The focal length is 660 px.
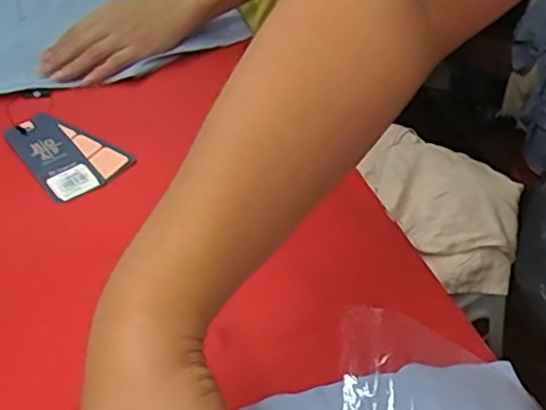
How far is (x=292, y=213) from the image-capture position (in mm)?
323

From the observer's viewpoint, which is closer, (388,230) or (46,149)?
(388,230)

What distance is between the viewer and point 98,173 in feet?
1.89

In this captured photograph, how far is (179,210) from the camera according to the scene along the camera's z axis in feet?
0.98

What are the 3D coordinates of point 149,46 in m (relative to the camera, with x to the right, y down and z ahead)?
(-0.126, -0.163, 0.692)

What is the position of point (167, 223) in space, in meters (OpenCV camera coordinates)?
(-0.047, 0.008, 0.297)

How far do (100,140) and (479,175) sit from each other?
46.3 centimetres

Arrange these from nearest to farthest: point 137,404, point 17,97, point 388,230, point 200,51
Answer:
point 137,404 → point 388,230 → point 17,97 → point 200,51

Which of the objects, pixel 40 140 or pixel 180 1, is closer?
pixel 40 140

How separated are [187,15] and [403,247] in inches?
14.06

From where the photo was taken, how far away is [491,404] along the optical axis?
1.164 ft

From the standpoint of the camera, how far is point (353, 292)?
1.584ft

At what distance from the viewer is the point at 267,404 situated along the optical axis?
1.222 ft

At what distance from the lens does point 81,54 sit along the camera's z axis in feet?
2.23

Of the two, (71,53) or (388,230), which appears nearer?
(388,230)

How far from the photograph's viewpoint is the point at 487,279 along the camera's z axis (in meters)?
0.77

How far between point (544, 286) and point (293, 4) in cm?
111.7

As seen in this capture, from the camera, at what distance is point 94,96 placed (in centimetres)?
66.4

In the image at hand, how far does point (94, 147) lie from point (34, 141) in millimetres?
53

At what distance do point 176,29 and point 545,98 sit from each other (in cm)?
85.4

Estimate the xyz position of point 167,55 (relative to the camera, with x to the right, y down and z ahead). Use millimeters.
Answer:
(-109, -156, 699)

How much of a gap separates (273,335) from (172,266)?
181 millimetres

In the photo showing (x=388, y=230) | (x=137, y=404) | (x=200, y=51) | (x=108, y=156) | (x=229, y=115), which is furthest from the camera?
(x=200, y=51)
